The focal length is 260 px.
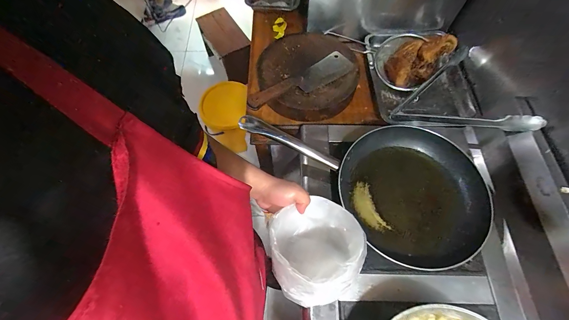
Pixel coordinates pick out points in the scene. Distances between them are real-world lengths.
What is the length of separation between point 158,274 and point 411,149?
580 mm

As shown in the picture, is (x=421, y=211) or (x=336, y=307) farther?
(x=421, y=211)

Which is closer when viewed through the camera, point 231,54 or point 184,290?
point 184,290

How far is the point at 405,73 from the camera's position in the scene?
70.2cm

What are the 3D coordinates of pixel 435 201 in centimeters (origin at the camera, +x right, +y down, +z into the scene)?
(33.7, 9.2, 58.2)

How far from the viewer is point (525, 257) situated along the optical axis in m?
0.54

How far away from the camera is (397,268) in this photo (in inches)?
20.75

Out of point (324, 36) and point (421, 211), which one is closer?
point (421, 211)

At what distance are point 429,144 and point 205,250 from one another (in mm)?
549

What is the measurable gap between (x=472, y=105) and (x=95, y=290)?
89.1 cm

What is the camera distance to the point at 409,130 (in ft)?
1.98

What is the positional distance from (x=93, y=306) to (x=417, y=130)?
62.9 centimetres

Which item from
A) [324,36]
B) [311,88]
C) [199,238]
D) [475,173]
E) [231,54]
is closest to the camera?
[199,238]

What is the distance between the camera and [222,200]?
26.3 centimetres

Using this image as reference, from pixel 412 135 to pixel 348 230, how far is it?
0.30m

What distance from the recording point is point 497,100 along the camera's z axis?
69.9 centimetres

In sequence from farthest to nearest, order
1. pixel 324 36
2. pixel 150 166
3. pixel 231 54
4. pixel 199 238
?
pixel 231 54, pixel 324 36, pixel 199 238, pixel 150 166

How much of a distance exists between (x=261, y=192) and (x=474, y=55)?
723mm

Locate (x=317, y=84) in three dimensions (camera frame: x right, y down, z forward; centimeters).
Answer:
(8.5, -19.7, 67.9)

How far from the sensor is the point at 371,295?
50.4 cm

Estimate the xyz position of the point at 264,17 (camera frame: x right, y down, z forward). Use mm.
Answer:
(-65, -470, 859)

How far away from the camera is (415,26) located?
2.676 ft

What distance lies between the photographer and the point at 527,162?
20.19 inches
